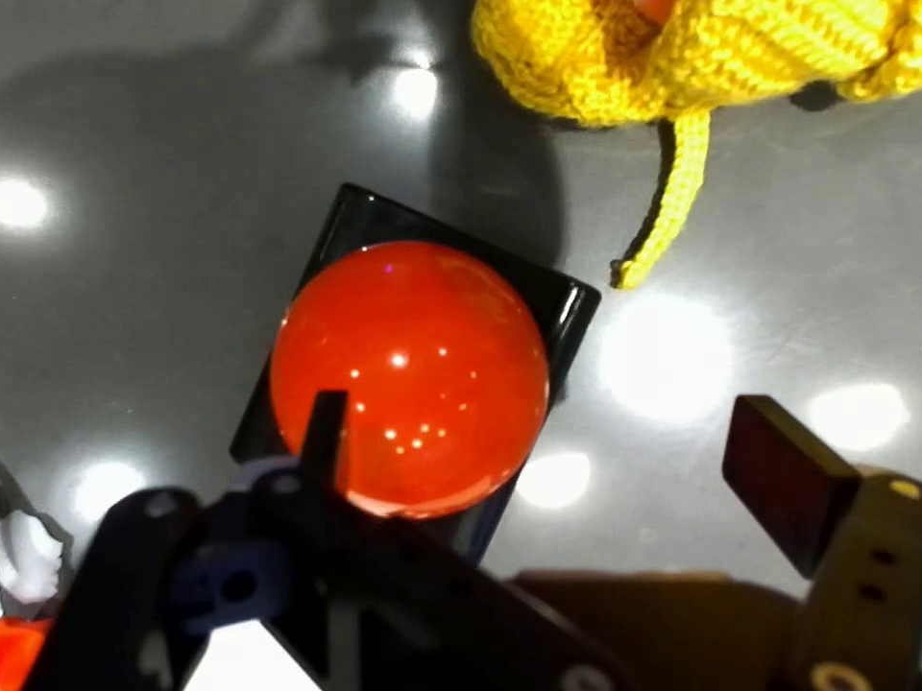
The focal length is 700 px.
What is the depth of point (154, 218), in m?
0.322
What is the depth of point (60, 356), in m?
0.332
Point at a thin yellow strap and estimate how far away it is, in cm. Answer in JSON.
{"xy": [691, 128], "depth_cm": 28.2}
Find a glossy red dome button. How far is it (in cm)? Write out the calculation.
Location: (409, 332)
Edge pixels: (305, 286), (518, 467)
Apparent size = sqrt((518 - 305)^2 + (467 - 286)^2) = 280 px
True size: about 8.7 cm
Distance from the camera = focal length * true size / apparent size = 700 * 8.7 / 280 = 21.7 cm
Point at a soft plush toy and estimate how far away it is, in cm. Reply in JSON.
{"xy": [601, 68], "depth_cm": 27.0}
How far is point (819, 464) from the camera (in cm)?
12.7
